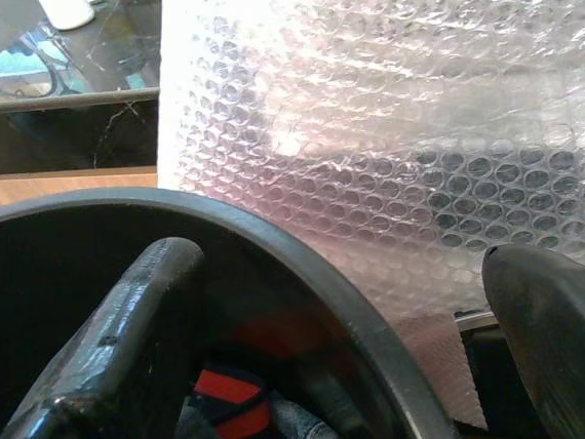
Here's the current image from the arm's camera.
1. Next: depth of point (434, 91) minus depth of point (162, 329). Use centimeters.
6.0 centimeters behind.
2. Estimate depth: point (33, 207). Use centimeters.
Close to 16.8 centimeters.
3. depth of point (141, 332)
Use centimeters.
Roughly 6.5 centimeters.
